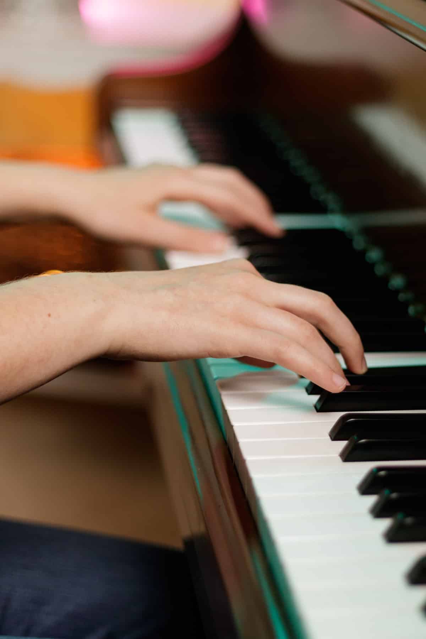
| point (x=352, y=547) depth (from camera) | 18.8 inches |
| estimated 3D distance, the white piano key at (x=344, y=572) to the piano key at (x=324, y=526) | 1.2 inches |
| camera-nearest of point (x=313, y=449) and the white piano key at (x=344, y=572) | The white piano key at (x=344, y=572) |
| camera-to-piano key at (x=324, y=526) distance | 19.2 inches |
